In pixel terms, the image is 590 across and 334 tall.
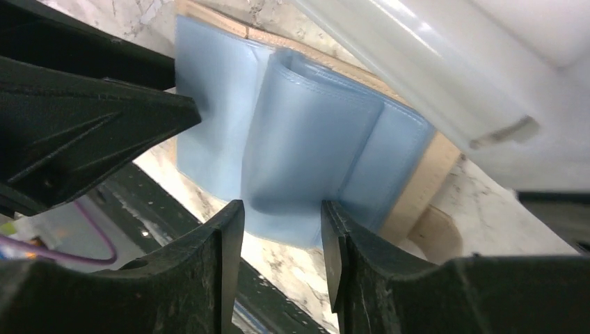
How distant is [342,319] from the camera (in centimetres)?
10.0

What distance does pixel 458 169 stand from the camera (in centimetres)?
11.5

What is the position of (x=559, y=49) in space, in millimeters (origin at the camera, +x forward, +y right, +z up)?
(86, 75, 35)

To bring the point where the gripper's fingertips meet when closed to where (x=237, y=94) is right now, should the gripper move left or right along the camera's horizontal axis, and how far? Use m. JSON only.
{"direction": "left", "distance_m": 0.024}

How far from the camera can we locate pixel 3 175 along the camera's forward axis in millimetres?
115

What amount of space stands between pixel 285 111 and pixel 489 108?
0.288ft

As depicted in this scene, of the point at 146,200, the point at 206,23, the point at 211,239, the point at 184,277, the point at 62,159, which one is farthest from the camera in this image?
the point at 146,200

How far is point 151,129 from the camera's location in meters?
0.14

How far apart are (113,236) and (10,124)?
31.7cm

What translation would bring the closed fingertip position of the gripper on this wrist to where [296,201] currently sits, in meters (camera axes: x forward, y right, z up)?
(0.010, 0.006, 0.001)

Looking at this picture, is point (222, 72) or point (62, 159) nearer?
point (62, 159)

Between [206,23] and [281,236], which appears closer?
[206,23]

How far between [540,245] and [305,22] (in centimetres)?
12.5

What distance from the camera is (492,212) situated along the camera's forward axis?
114 mm

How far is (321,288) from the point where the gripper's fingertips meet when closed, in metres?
0.07

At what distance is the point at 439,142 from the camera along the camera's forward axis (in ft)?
0.36

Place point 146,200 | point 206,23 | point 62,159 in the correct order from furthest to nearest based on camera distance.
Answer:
point 146,200 → point 206,23 → point 62,159

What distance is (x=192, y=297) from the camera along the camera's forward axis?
0.242ft

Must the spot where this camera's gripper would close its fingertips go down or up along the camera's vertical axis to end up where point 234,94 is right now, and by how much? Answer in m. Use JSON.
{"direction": "up", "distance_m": 0.057}

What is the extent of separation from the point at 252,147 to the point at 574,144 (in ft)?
0.43

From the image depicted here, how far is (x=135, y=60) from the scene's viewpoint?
155mm

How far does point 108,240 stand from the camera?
39.4cm

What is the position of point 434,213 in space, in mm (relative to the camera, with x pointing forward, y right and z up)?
(127, 58, -19)

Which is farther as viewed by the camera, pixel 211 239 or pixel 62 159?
pixel 62 159

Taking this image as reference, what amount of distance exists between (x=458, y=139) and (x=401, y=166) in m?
0.04

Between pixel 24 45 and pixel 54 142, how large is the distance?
49 mm

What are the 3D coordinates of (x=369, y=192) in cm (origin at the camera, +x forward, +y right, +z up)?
(13.4, 3.2, -1.0)
